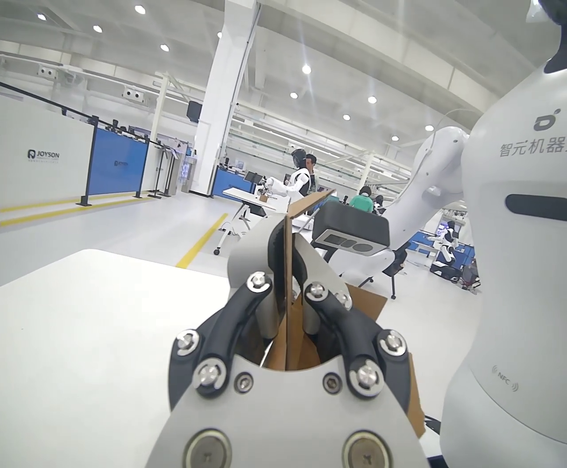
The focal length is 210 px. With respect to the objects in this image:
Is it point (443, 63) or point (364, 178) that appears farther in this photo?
point (364, 178)

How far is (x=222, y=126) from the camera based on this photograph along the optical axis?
4.651 metres

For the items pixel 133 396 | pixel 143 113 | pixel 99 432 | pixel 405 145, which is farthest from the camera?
pixel 405 145

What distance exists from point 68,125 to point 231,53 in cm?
355.8

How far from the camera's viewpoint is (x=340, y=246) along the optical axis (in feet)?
0.654

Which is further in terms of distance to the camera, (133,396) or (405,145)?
(405,145)

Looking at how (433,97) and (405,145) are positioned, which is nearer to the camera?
(433,97)

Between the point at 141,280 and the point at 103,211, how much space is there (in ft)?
9.914

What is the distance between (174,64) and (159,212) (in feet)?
12.877

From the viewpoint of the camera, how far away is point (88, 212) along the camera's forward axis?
2.469 metres

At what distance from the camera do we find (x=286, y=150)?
605.6cm

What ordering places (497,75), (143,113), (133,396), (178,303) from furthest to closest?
(143,113) → (497,75) → (178,303) → (133,396)

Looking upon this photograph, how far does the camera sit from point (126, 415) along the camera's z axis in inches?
10.02

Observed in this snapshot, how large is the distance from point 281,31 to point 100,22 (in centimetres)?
391.7

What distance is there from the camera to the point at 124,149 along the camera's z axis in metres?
3.003

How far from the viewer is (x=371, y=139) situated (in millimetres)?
6065

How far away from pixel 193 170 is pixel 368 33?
15.204 feet

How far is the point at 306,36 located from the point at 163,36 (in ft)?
10.294

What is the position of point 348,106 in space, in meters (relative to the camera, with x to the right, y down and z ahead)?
(1.553, -3.365, 5.486)

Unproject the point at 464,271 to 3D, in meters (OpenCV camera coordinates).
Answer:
(3.852, 0.813, 4.514)

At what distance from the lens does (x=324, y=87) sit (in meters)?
5.207

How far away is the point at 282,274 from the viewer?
0.117 m

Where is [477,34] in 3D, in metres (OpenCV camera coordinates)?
(3.407, -3.628, 3.321)
